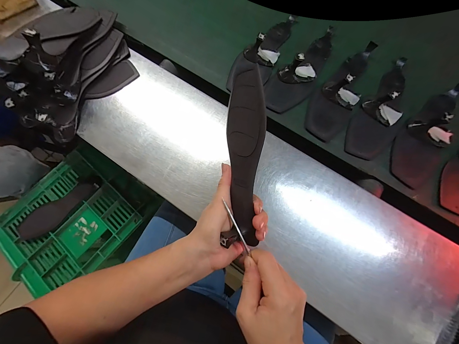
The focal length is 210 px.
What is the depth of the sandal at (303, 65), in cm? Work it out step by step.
Edges: (332, 26), (268, 109)
True size ≈ 20.3 cm
Size in pixels = sqrt((332 - 268)^2 + (109 - 26)^2) = 105 px
Depth = focal length * true size / size in pixels = 210 * 20.3 / 105 = 40.6 cm
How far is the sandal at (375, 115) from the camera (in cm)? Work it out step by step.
Edges: (406, 58), (347, 153)
True size ≈ 20.2 cm
Size in pixels = sqrt((406 - 347)^2 + (153 - 58)^2) = 112 px
Depth = focal length * true size / size in pixels = 210 * 20.2 / 112 = 37.9 cm
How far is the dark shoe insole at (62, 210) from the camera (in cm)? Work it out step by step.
Edges: (18, 236), (102, 182)
True size ≈ 26.5 cm
Size in pixels = sqrt((102 - 18)^2 + (236 - 182)^2) = 100 px
Depth = focal length * true size / size in pixels = 210 * 26.5 / 100 = 55.6 cm
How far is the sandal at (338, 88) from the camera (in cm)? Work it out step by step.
Edges: (371, 41), (317, 138)
True size ≈ 21.2 cm
Size in pixels = sqrt((371 - 317)^2 + (138 - 41)^2) = 111 px
Depth = focal length * true size / size in pixels = 210 * 21.2 / 111 = 40.1 cm
